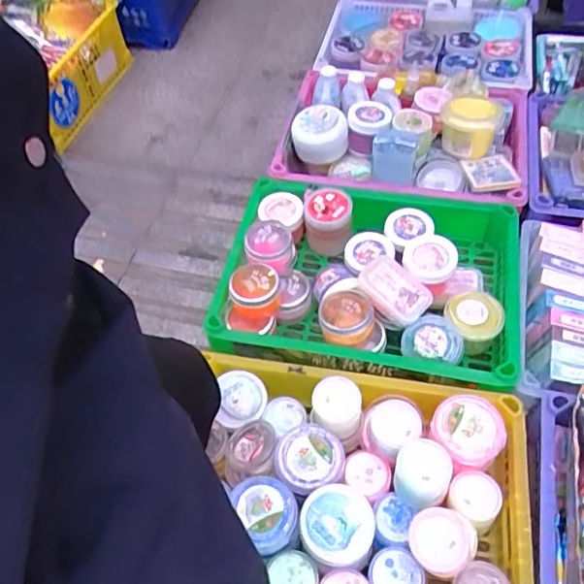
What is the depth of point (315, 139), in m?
0.858
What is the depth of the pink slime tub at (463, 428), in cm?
58.7
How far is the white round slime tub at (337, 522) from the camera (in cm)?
53.4
